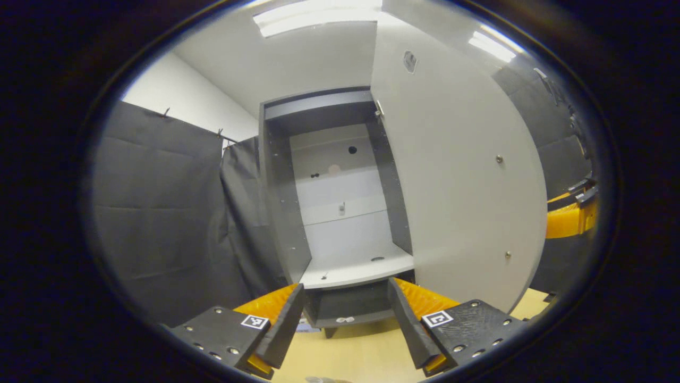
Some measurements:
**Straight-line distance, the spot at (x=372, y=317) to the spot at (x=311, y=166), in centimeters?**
74.8 cm or so.

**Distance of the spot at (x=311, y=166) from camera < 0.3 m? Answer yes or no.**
No.

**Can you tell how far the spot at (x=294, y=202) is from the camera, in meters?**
About 0.665 m.

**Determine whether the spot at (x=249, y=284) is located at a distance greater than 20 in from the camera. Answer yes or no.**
Yes.

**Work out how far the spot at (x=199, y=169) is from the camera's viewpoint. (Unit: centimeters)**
The spot at (x=199, y=169) sits about 89.6 cm away.

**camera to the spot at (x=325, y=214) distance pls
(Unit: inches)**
Close to 28.8 in.

